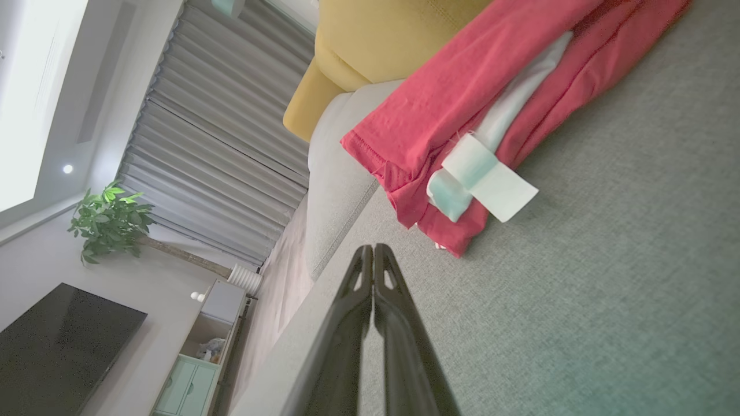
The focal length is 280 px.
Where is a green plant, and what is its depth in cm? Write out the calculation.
Location: (109, 222)
Edges: (93, 263), (125, 191)
Size in pixels = √((125 - 93)² + (263 - 191)²) = 79 px
Real size ≈ 78.7 cm
Depth = focal length × real size / size in pixels = 280 × 78.7 / 79 = 278.9 cm
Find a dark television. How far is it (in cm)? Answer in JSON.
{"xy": [58, 341], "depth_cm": 192.7}
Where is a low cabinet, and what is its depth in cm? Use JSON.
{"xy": [187, 386], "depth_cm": 197.9}
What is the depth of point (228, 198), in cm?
364.4
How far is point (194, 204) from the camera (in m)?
3.613
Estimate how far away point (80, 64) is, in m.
2.349
